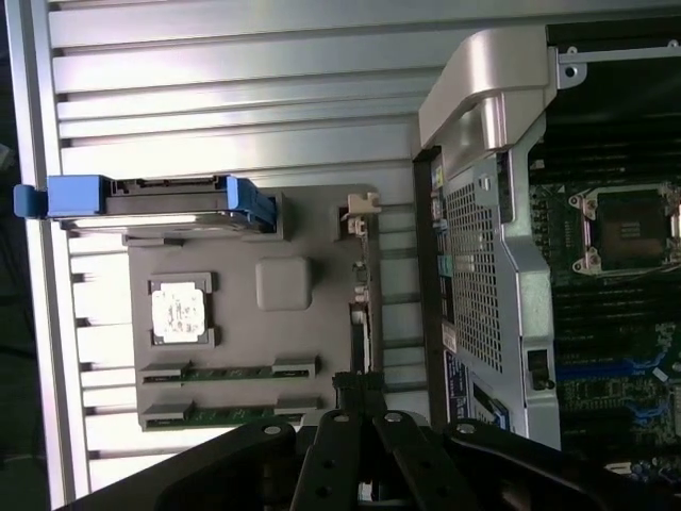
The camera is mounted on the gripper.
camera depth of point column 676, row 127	34.7 cm
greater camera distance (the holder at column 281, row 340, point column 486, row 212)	the holder at column 281, row 340
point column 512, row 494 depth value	9.2 cm
